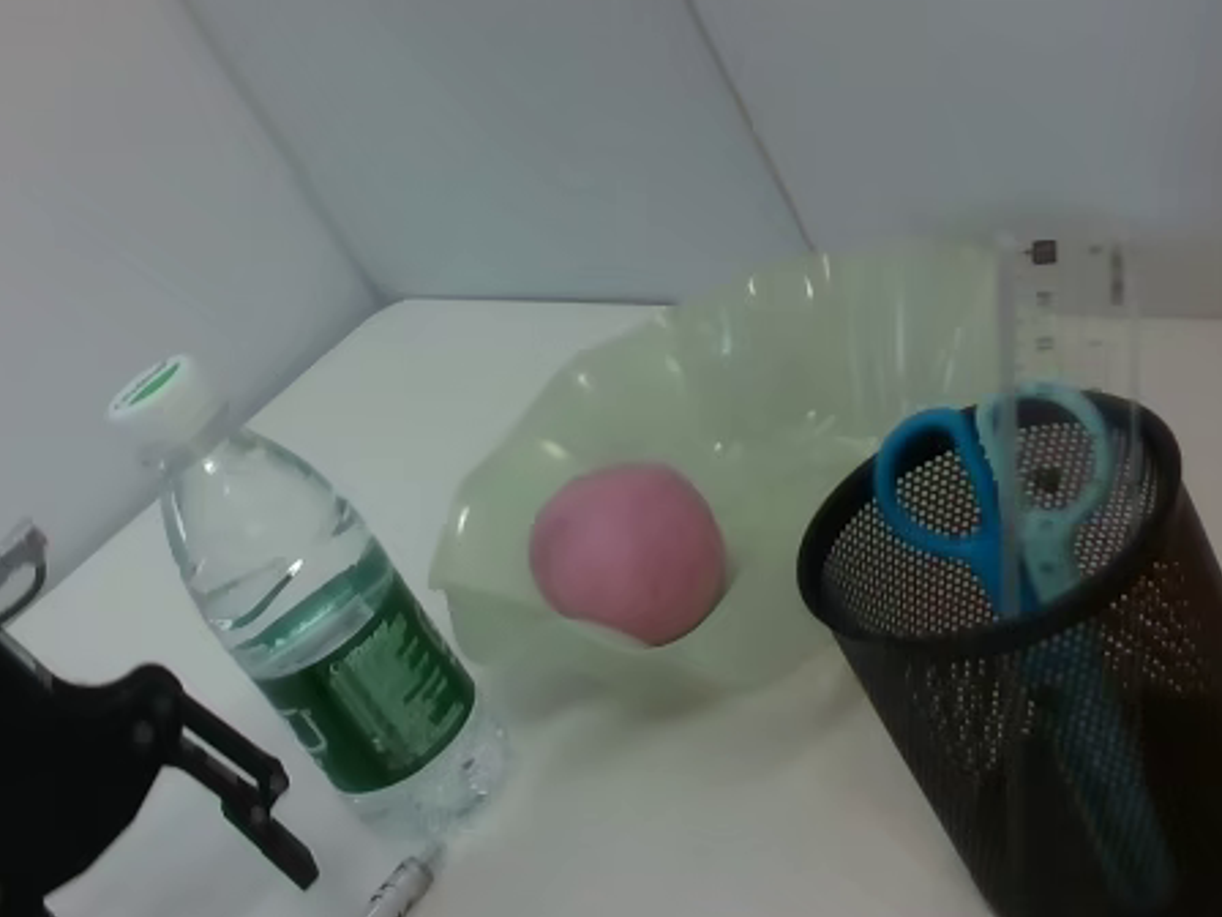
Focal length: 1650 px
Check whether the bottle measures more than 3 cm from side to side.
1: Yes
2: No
1: Yes
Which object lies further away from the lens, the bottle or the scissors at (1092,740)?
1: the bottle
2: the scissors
1: the bottle
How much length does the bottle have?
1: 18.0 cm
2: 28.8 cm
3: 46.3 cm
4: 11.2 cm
1: 18.0 cm
